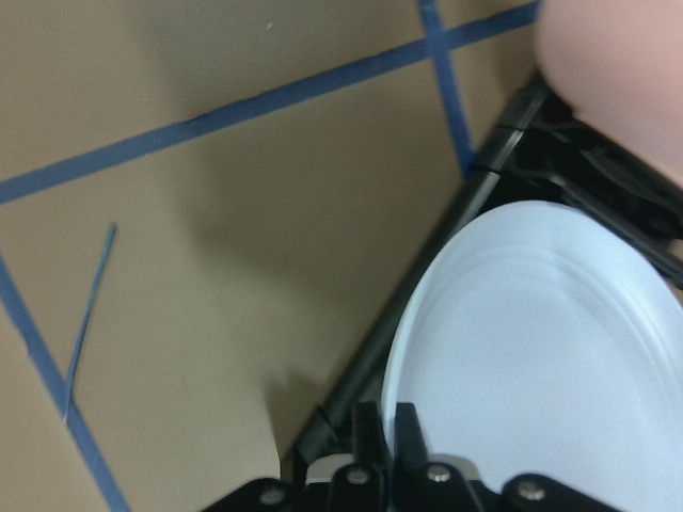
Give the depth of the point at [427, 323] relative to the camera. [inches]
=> 7.3 inches
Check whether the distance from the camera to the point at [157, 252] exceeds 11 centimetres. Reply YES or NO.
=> YES
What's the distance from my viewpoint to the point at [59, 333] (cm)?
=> 25.0 centimetres
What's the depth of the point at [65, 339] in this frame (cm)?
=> 25.1 centimetres
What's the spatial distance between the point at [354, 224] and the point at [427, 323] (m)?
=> 0.099 metres
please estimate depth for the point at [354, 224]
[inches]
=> 10.6 inches
